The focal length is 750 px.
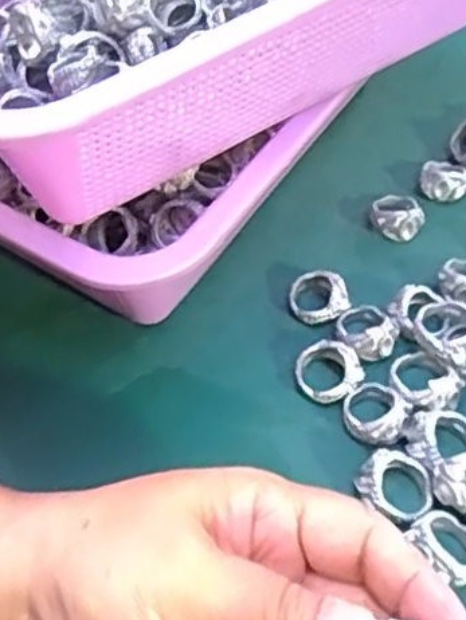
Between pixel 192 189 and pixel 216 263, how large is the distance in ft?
0.19

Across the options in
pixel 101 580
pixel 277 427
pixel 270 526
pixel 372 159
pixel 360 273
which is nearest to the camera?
pixel 101 580

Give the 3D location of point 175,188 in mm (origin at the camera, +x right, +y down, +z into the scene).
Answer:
(-25, -54, 326)

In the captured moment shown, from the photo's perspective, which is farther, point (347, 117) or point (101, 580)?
point (347, 117)

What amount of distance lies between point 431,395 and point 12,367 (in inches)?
7.25

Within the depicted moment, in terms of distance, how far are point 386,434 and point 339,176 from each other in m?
0.16

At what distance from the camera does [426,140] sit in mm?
442

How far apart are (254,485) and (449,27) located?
234mm

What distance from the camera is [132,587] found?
8.21 inches

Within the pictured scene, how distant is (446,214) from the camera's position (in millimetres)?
407

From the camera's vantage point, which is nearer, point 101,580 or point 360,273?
point 101,580

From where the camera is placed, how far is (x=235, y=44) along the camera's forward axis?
230mm

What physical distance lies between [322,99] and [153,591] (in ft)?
0.71

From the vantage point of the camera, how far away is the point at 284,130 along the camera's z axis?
32.4 centimetres

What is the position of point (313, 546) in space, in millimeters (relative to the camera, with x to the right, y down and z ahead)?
(23, 67, 232)

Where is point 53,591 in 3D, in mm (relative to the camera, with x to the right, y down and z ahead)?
(-49, 75, 215)

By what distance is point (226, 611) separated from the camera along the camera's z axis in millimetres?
211

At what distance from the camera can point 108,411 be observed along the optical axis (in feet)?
1.11

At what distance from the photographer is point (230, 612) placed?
211mm

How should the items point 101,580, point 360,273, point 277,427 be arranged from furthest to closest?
1. point 360,273
2. point 277,427
3. point 101,580

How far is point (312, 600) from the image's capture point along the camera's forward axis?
0.727 ft
